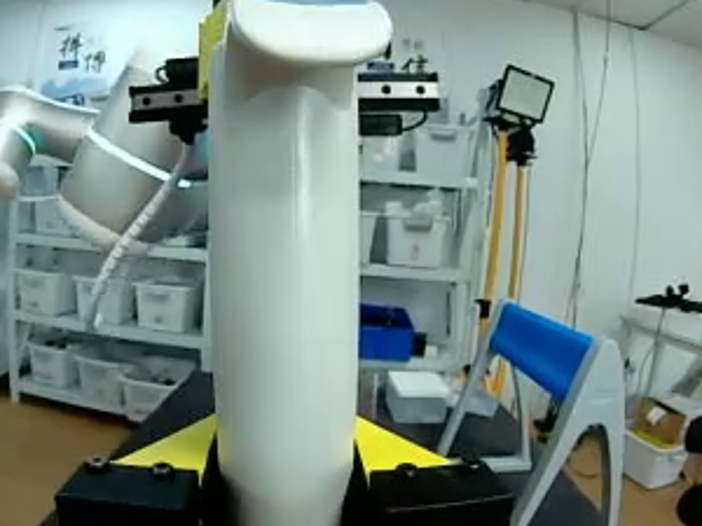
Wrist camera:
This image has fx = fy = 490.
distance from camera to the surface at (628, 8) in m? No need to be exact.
about 2.5 m
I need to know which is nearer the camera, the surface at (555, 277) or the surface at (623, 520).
the surface at (623, 520)
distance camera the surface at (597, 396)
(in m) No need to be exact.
about 0.4 m
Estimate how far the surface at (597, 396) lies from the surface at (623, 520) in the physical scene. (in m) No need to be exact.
about 1.9 m
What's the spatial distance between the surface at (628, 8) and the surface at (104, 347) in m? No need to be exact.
about 3.8 m
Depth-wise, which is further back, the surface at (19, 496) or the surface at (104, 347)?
the surface at (104, 347)
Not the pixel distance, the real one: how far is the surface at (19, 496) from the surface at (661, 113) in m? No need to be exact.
about 4.1 m
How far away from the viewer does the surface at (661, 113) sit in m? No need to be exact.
about 2.8 m
